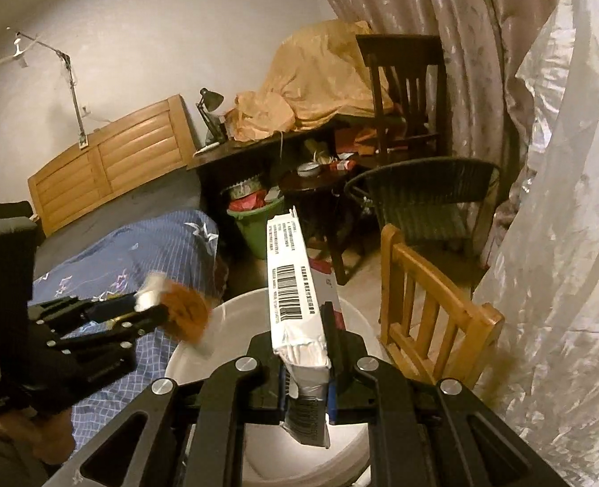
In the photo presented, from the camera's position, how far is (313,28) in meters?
1.29

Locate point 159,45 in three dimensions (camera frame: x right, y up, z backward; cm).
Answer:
(-102.3, 142.2, -140.2)

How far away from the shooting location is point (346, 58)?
115.5cm

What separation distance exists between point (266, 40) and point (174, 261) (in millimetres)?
1850

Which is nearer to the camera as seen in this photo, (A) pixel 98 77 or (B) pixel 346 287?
(B) pixel 346 287

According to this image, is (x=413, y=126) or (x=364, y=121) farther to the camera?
(x=364, y=121)

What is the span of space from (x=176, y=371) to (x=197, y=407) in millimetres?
271

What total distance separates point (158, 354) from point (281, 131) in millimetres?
1184

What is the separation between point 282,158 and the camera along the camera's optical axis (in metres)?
1.36

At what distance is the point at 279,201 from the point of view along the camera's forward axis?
1318 millimetres

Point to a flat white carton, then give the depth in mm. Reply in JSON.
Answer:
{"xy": [294, 290], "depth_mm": 108}

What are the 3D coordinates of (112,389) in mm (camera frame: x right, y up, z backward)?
(-254, -198, -268)

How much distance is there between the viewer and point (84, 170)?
60.36 inches

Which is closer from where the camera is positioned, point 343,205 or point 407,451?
point 407,451

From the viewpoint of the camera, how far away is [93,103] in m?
1.40

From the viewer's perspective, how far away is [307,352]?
8.4cm

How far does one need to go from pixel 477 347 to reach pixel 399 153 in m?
1.00

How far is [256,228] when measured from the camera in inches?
53.89
